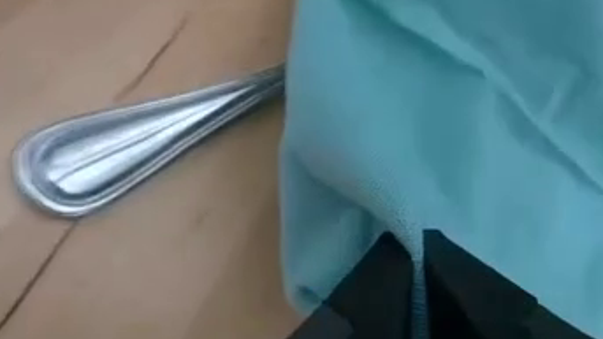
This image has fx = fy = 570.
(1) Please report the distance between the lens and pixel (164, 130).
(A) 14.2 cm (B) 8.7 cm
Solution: A
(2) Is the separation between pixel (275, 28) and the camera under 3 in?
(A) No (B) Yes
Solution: A
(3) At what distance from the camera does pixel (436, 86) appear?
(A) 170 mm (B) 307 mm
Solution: A
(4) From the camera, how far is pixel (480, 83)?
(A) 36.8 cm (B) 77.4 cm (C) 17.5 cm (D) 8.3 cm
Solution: C
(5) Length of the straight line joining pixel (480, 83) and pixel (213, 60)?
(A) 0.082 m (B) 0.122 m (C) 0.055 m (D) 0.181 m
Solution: A
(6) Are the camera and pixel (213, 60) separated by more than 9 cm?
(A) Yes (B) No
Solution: A
